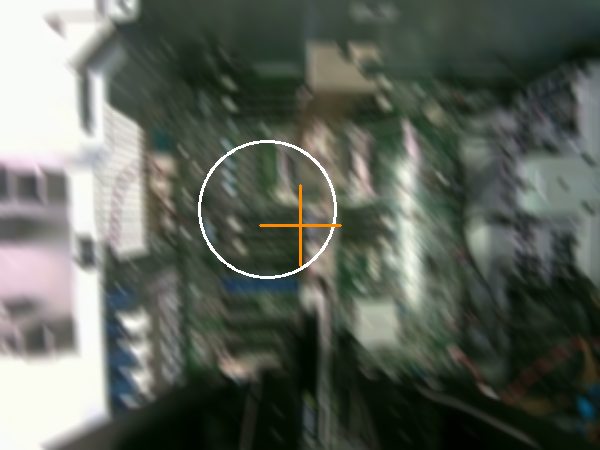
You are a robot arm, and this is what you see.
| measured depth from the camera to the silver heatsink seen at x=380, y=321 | 0.373 meters |
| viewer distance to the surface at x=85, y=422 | 0.221 meters |
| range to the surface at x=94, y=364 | 0.220 meters |
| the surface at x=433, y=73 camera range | 0.366 meters |
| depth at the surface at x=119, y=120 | 0.281 meters |
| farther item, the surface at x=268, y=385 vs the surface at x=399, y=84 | the surface at x=399, y=84 |
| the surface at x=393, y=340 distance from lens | 0.373 meters |
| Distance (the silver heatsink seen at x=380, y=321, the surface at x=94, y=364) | 0.256 meters |
